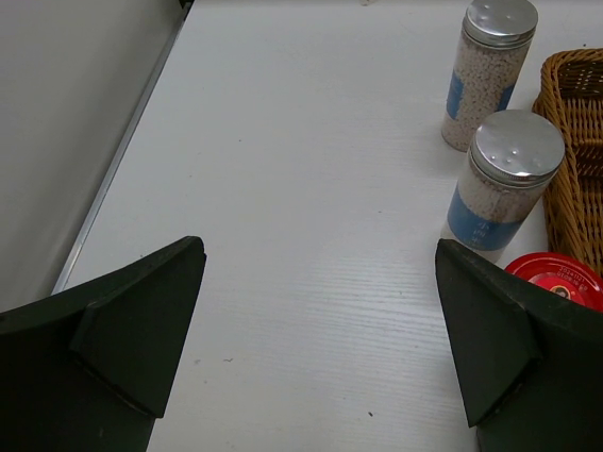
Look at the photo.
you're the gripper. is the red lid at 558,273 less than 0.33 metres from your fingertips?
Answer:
Yep
